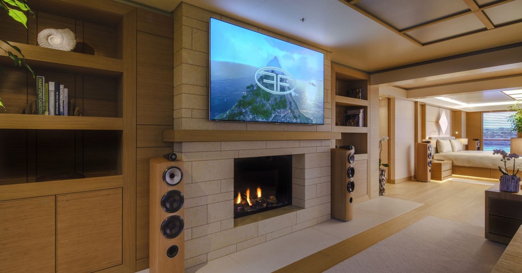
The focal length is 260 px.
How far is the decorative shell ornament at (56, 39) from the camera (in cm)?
207.0
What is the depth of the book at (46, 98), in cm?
203.5
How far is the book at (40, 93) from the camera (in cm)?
200.6
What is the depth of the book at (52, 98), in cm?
205.3
